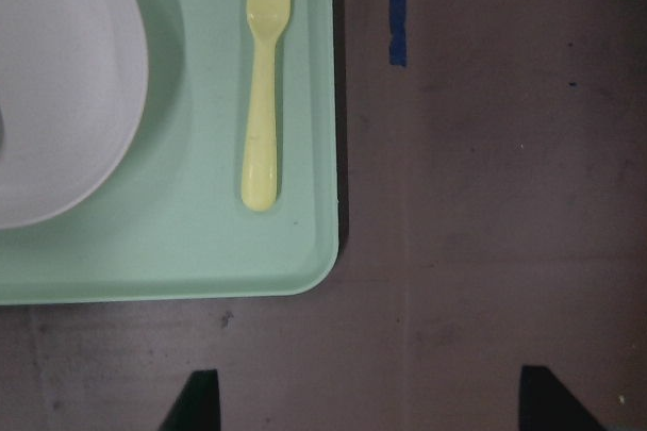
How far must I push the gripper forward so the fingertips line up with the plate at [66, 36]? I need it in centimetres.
Estimated 14.5 centimetres.
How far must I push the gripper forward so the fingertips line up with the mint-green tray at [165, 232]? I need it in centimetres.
Estimated 16.0 centimetres.
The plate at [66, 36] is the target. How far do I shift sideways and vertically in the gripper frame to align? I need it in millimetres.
The gripper should go 169 millimetres left and 142 millimetres up.
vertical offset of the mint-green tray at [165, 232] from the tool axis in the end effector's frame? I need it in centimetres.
You'd move 2.2 centimetres up.
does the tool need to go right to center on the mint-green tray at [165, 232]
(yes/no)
No.
